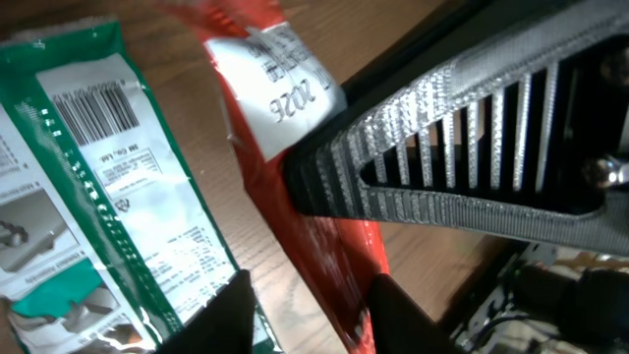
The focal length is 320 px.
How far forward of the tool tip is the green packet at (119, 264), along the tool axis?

~3 in.

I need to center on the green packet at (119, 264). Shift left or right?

Left.

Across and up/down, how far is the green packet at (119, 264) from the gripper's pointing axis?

Left: 5 in and down: 3 in.

